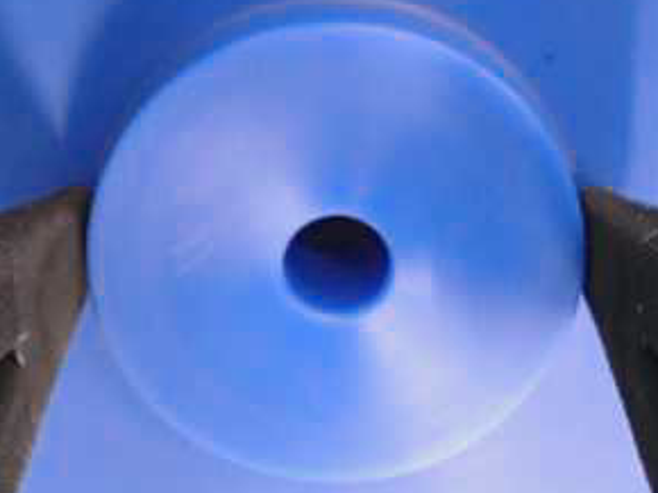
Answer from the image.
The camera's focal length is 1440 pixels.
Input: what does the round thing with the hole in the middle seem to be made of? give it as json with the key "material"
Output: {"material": "metal"}
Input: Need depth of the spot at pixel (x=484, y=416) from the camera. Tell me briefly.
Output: Close to 187 mm.
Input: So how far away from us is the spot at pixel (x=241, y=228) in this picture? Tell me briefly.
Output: The spot at pixel (x=241, y=228) sits about 181 mm away.
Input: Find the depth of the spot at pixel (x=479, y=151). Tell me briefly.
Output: Approximately 167 mm.
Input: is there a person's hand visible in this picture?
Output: no, no hand visible
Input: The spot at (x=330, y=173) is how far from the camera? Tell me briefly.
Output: That's 176 mm.
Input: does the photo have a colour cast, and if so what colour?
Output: yes, a strong blue one
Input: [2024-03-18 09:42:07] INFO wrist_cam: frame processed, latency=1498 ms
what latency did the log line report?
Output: 1498 ms
